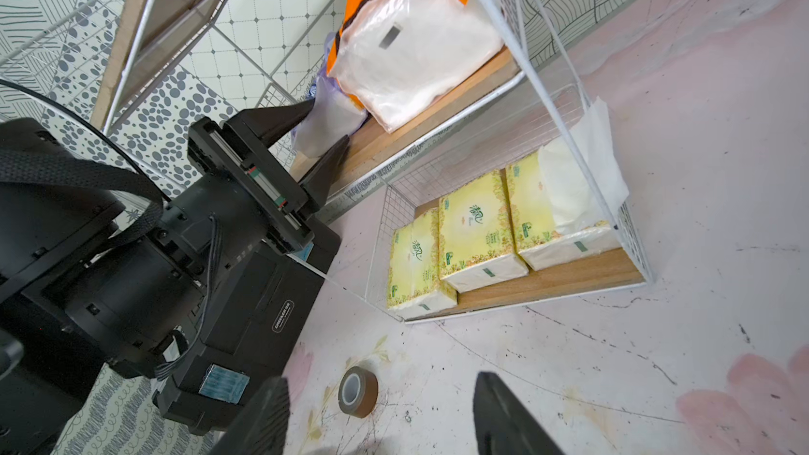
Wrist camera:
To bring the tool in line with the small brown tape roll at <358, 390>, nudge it left.
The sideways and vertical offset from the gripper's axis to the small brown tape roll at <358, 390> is 0.029 m to the left and 0.324 m down.
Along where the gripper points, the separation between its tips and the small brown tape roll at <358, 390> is 0.232 m.
